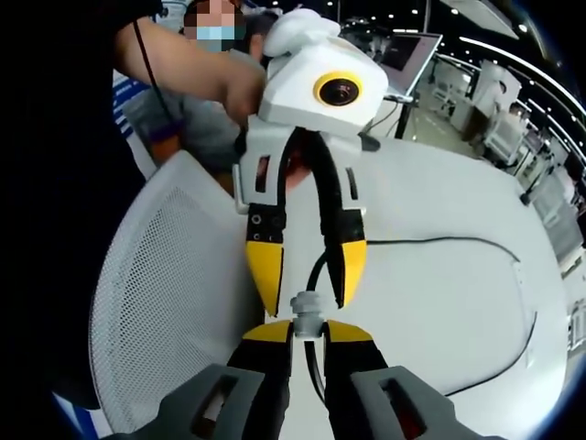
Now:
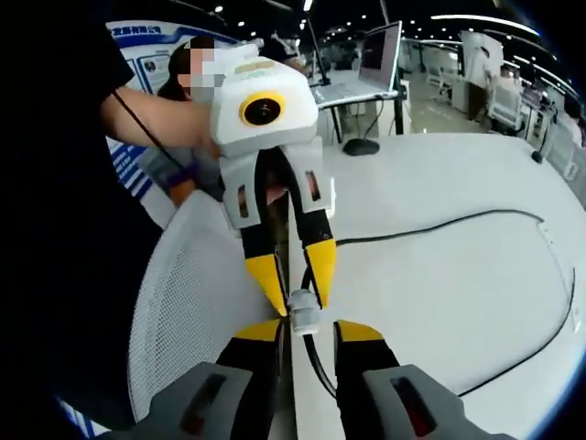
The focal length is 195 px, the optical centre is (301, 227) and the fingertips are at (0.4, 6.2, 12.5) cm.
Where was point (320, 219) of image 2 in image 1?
[355, 219]
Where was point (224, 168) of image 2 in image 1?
[254, 130]
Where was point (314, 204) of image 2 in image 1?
[352, 203]
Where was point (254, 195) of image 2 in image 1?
[277, 171]
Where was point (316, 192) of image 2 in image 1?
[353, 190]
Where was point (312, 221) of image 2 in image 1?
[348, 219]
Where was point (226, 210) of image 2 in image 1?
[240, 178]
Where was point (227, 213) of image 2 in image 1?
[239, 181]
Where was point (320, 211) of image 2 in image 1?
[356, 210]
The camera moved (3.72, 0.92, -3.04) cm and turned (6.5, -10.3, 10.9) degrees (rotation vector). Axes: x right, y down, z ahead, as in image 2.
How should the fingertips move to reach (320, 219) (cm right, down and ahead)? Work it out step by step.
Match in image 1: (355, 219)
Lens distortion: small
With the camera's turn undone = (355, 219) rotated by (-6.5, 10.3, -10.9) degrees = (394, 227)
Disparity in x = 394 - 320 = 74 px
Pixels from centre = 394 - 301 = 93 px
Depth = (focal length * move right - pixels from centre * move ahead) / disparity = (195 * 3.72 - 93 * (-3.04)) / 74 = (725.4 - (-282.72)) / 74 = 1008.12 / 74 = 13.6 cm
Right of the camera = (x - centre x) * depth / focal length = (320 - 301) * 13.6 / 195 = 1.3 cm
Down from the camera = (y - centre y) * depth / focal length = (219 - 227) * 13.6 / 195 = -0.6 cm
Offset = (right, down, depth) - fingertips = (1.3, -0.6, 13.6) - (0.4, 6.2, 12.5) = (0.9, -6.8, 1.1) cm
Between the fingers? no
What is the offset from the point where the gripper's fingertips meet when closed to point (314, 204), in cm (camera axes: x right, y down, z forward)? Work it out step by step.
Match in image 1: (352, 203)
Lens distortion: small
With the camera's turn undone = (352, 203) rotated by (-6.5, 10.3, -10.9) degrees = (387, 211)
Disparity in x = 387 - 314 = 73 px
Pixels from centre = 387 - 301 = 86 px
Depth = (focal length * move right - pixels from centre * move ahead) / disparity = (195 * 3.72 - 86 * (-3.04)) / 73 = (725.4 - (-261.44)) / 73 = 986.84 / 73 = 13.5 cm
Right of the camera = (x - centre x) * depth / focal length = (314 - 301) * 13.5 / 195 = 0.9 cm
Down from the camera = (y - centre y) * depth / focal length = (204 - 227) * 13.5 / 195 = -1.6 cm
Offset = (right, down, depth) - fingertips = (0.9, -1.6, 13.5) - (0.4, 6.2, 12.5) = (0.5, -7.8, 1.0) cm
Between the fingers? no
